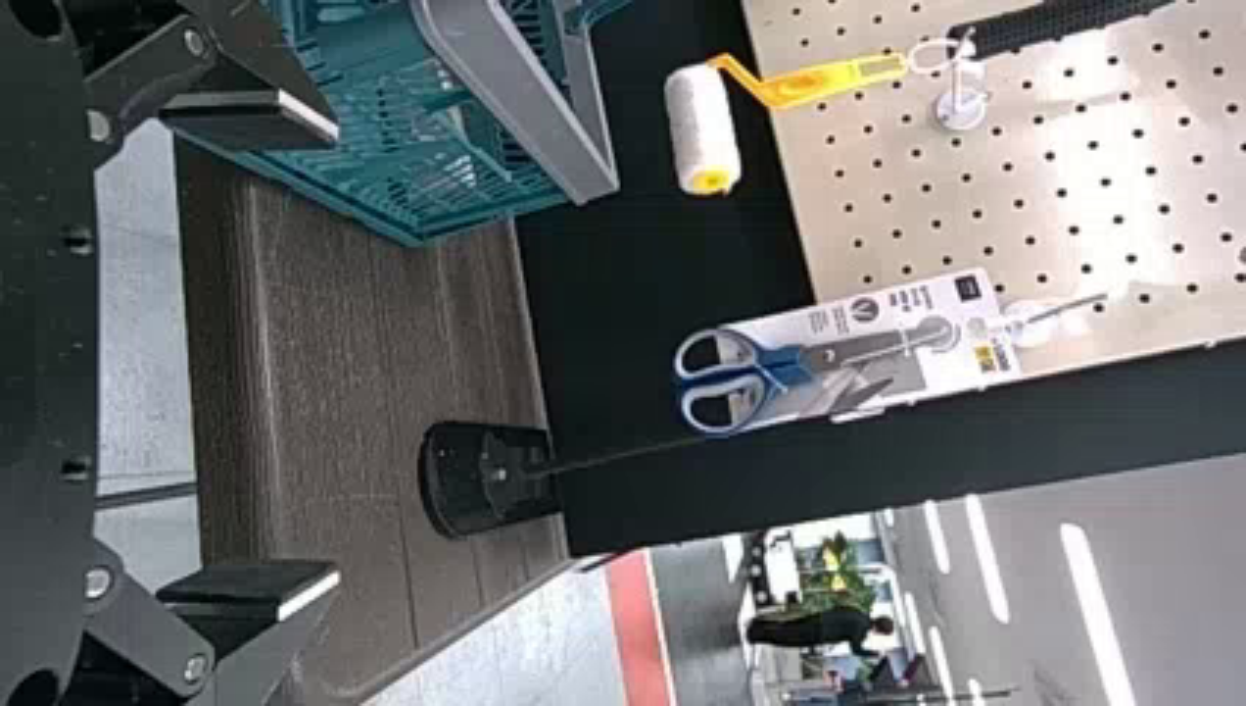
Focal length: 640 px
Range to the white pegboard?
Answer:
0.453 m
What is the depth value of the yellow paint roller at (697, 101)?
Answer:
0.426 m
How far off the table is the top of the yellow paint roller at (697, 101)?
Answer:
0.336 m
